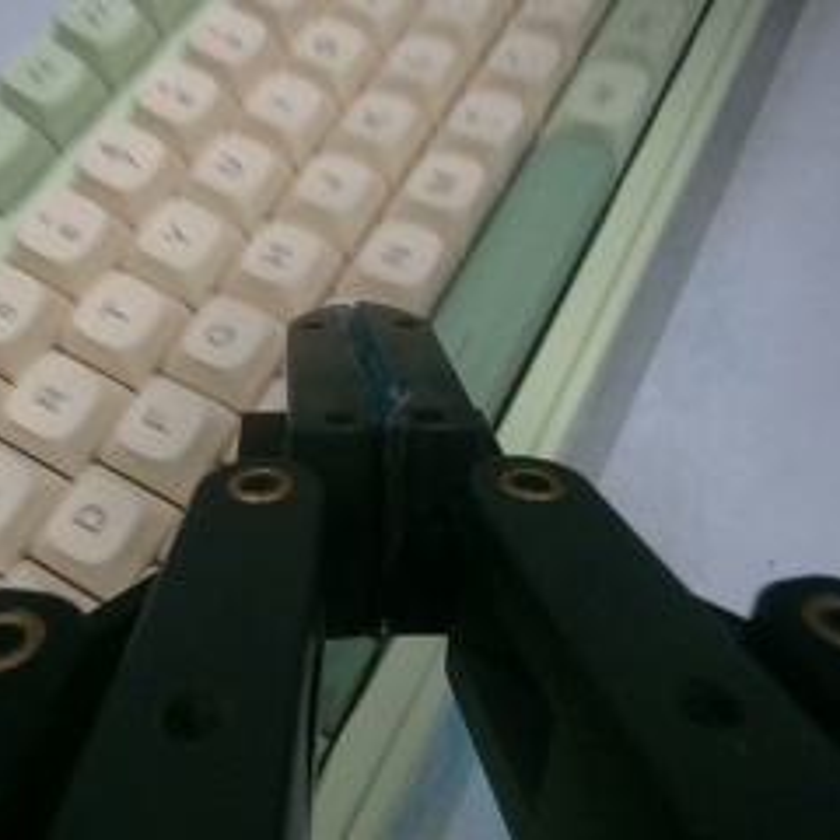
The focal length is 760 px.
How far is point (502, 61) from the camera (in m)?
0.16
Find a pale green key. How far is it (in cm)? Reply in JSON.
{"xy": [50, 92], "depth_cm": 15.2}
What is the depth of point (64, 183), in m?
0.15
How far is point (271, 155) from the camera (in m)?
0.15
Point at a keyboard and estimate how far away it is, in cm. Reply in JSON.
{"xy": [222, 166], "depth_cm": 14.7}
